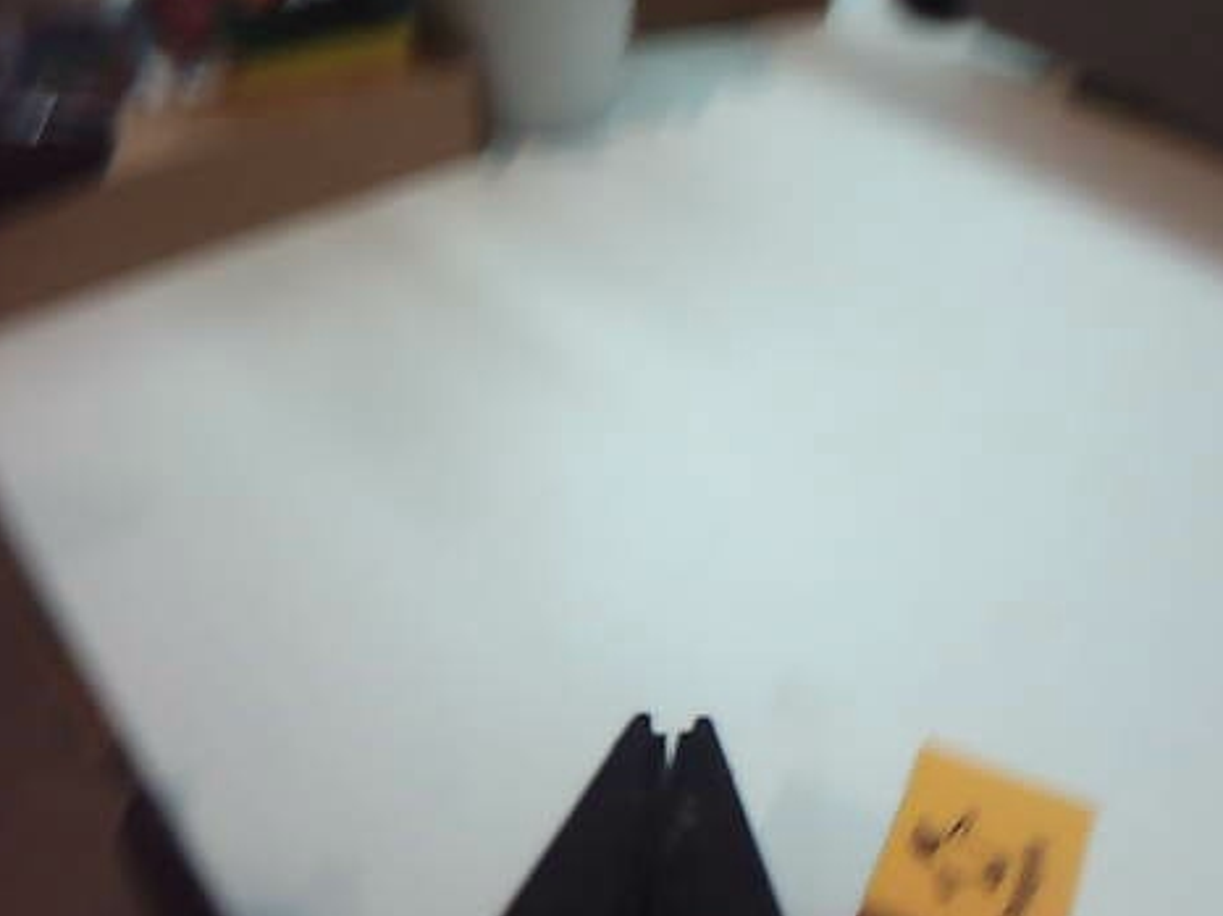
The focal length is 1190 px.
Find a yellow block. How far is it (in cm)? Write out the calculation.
Position in the image: (982, 854)
Endpoints: (888, 835), (1078, 889)
Size in pixels = √((1078 − 888)² + (889 − 835)²) = 198 px
True size ≈ 4.7 cm
Depth = focal length × true size ÷ size in pixels = 1190 × 4.7 ÷ 198 = 28.2 cm
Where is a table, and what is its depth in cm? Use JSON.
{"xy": [723, 468], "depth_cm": 55.4}
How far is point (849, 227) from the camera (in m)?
0.725
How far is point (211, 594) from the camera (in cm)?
48.9
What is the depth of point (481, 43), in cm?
75.2
